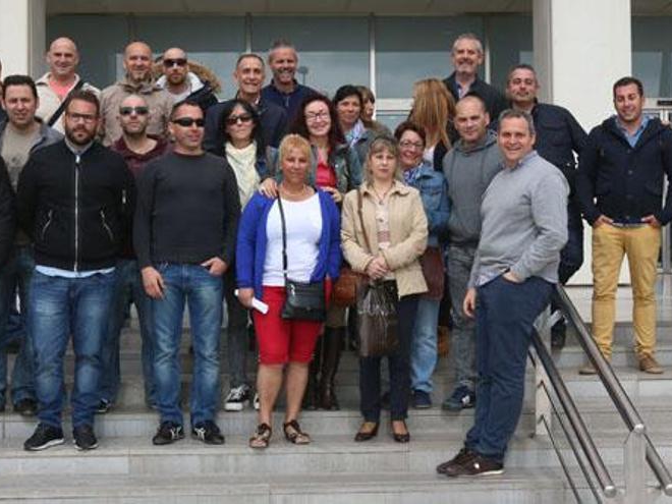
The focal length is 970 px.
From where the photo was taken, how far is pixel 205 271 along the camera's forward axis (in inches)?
224

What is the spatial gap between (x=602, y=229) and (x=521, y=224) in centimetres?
135

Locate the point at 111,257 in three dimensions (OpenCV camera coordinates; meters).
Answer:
(-1.32, 0.03, 5.71)

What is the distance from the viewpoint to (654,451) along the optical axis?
4216 millimetres

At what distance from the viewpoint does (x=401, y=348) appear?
5.62m

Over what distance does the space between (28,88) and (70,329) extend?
4.91ft

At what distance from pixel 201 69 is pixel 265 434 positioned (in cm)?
306

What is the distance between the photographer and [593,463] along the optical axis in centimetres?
462

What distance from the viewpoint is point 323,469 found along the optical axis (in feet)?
18.4

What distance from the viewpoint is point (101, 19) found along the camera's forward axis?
14475mm

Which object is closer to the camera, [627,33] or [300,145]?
[300,145]

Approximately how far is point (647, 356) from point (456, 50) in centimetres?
247

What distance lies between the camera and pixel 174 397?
5.72 meters

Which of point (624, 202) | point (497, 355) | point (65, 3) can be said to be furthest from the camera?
point (65, 3)

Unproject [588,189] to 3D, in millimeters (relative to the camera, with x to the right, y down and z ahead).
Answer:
(1680, -414, 6508)

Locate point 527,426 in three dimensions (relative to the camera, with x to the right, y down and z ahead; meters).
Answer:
(1.18, 1.07, 6.02)

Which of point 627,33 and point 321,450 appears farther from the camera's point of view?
point 627,33

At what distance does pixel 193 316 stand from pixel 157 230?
549 millimetres

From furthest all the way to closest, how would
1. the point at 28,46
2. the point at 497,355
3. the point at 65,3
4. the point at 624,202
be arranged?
the point at 65,3 → the point at 28,46 → the point at 624,202 → the point at 497,355

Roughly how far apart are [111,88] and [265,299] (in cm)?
223

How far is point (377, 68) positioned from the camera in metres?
14.9

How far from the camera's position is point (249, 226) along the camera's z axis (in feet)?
18.6

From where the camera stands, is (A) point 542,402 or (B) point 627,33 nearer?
(A) point 542,402
